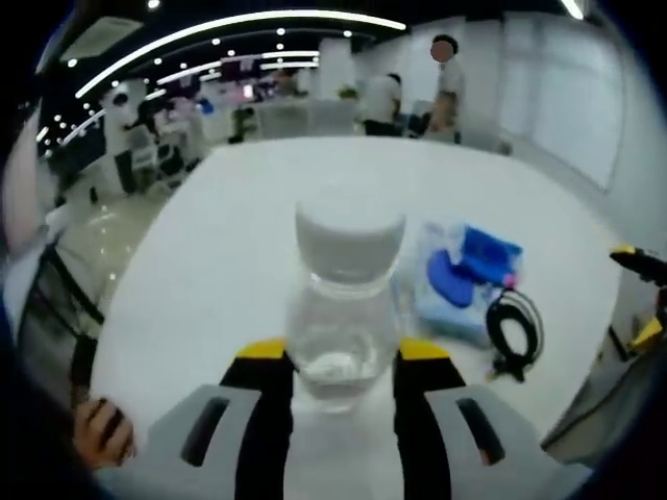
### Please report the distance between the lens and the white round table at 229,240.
344 mm.

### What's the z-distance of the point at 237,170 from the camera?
601 mm.

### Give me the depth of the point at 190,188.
510 mm.

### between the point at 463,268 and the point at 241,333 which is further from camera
The point at 463,268.

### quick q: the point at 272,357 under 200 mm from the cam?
Yep.

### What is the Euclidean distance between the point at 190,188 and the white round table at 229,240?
332 mm.

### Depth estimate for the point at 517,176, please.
856 mm.

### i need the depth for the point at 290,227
378 mm.

